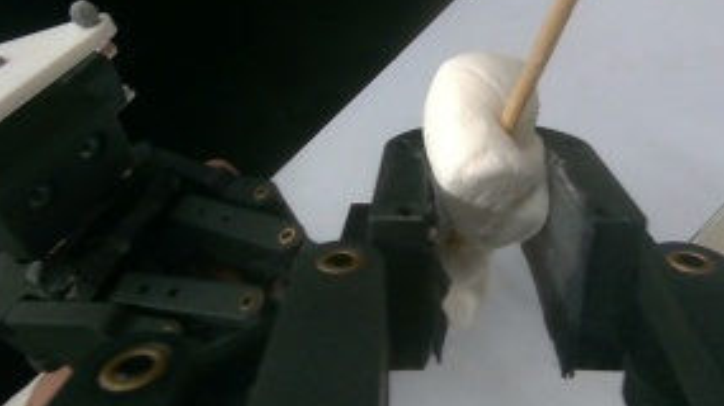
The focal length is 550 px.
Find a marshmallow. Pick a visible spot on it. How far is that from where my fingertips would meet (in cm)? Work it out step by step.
Where the fingertips would meet: pixel (472, 179), depth: about 11.2 cm
Marshmallow: pixel (486, 163), depth: about 8.6 cm
Forward = object depth - fingertip depth = 8.6 - 11.2 = -2.6 cm
Right of the fingertips: about 0.0 cm
Down from the fingertips: about -0.4 cm
Straight-line distance = sqrt(forward^2 + right^2 + down^2) = sqrt((-2.6)^2 + 0.0^2 + (-0.4)^2) = 2.6 cm
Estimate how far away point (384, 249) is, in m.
0.08
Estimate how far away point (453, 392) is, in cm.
24.2
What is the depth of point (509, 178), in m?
0.09
